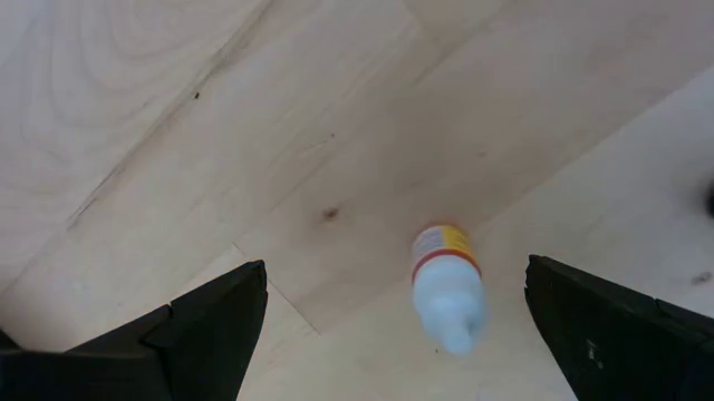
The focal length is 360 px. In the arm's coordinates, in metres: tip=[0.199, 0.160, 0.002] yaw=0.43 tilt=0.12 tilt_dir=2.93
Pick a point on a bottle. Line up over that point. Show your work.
Bottle: at (447, 295)
Going straight down, the gripper lands at: (394, 242)
Error right in the picture ~ 0.014 m
Error up in the picture ~ -0.001 m
Picture right, in the arm's axes = (cos(yaw), sin(yaw)) = (cos(0.43), sin(0.43)) = (0.909, 0.417)
Picture up, in the arm's axes = (-sin(yaw), cos(yaw)) = (-0.417, 0.909)
Move = error right * picture right + error up * picture up = 0.014 * (0.909, 0.417) + (-0.001) * (-0.417, 0.909) = (0.013, 0.005) m
Goal = tip + move = (0.199, 0.160) + (0.013, 0.005) = (0.212, 0.165) m
Distance to move = sqrt(0.013**2 + 0.005**2) = 0.014 m
Lined up to begin with (within 0.02 m)? 0.014 < 0.02, so yes
